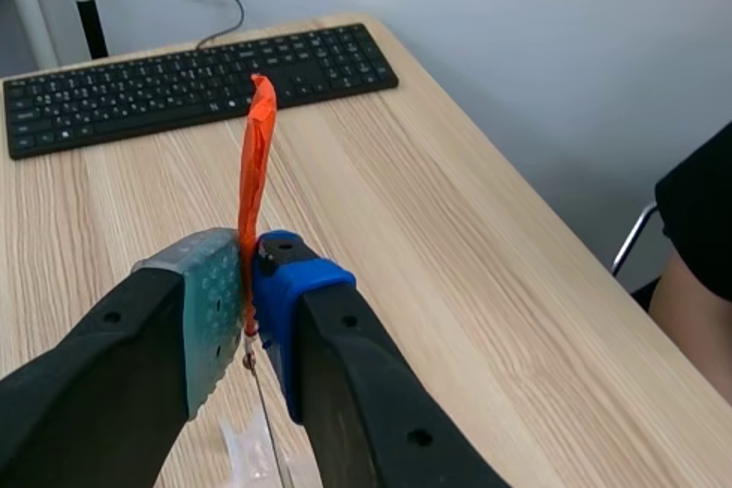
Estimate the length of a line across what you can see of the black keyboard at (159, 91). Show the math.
Physical size ≈ 41.7 cm
Edge pixels: (6, 121), (378, 50)
Apparent size = sqrt((378 - 6)^2 + (121 - 50)^2) = 379 px
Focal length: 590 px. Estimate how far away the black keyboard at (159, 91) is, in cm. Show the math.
Depth = focal length * physical size / apparent size = 590 * 41.7 / 379 = 64.9 cm
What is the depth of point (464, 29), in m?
0.739
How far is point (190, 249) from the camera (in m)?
0.114
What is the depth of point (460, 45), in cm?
75.6
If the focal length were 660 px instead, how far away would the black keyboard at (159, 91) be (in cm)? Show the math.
Depth = focal length * physical size / apparent size = 660 * 41.7 / 379 = 72.6 cm
